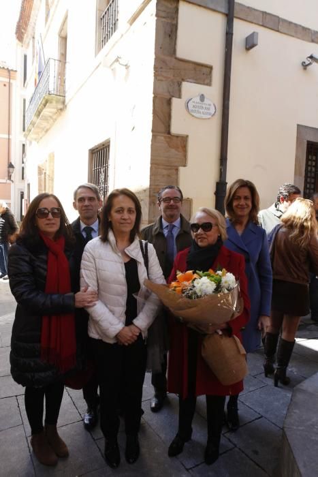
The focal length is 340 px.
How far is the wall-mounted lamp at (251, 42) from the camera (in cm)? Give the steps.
Endpoints: (251, 32), (251, 49)
Real size ≈ 25.7 cm
Size in pixels = 49 - 32 = 17 px
Distance from the camera = focal length * real size / size in pixels = 340 * 25.7 / 17 = 514.0 cm
